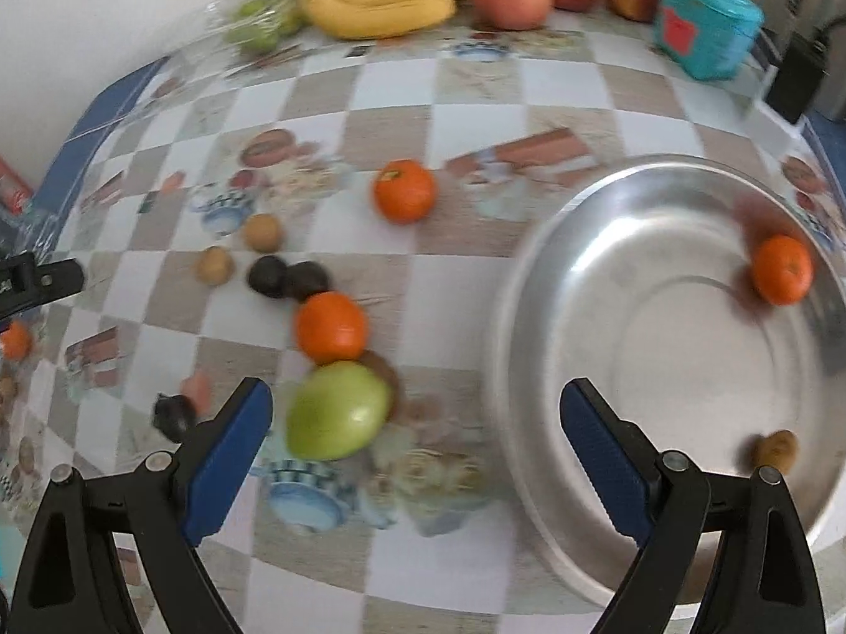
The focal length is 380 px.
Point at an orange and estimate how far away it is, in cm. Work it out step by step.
Location: (330, 322)
Opposite edges: (295, 333), (367, 321)
Apparent span = sqrt((367 - 295)^2 + (333 - 321)^2) = 73 px
True span ≈ 3.5 cm
Distance = focal length * true span / apparent span = 380 * 3.5 / 73 = 18.2 cm
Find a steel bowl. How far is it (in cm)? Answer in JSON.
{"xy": [631, 291], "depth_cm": 17.8}
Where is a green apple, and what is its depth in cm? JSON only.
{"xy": [340, 407], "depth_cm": 15.0}
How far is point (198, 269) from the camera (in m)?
0.221
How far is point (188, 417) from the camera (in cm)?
17.9
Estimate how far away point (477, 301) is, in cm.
19.4
